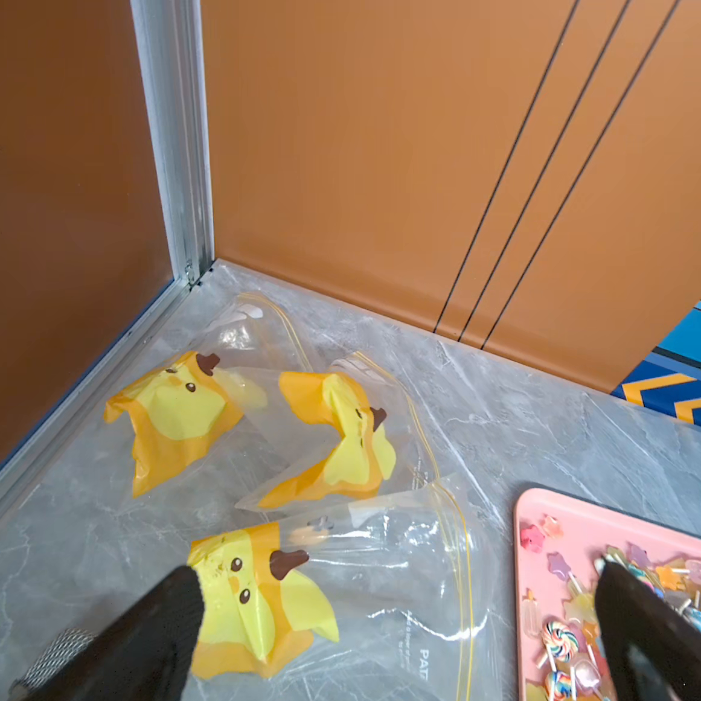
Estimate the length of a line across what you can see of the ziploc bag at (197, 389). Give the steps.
Actual span ≈ 6.5 cm
Edge pixels: (172, 358), (229, 429)
Span in pixels = sqrt((229 - 172)^2 + (429 - 358)^2) = 91 px
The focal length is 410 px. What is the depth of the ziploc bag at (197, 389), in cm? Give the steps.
Depth = focal length * actual span / span in pixels = 410 * 6.5 / 91 = 29.3 cm
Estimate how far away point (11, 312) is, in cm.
31.2
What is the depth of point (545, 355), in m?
0.574
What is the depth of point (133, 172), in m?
0.406
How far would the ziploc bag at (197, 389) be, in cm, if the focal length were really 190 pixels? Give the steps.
Depth = focal length * actual span / span in pixels = 190 * 6.5 / 91 = 13.6 cm
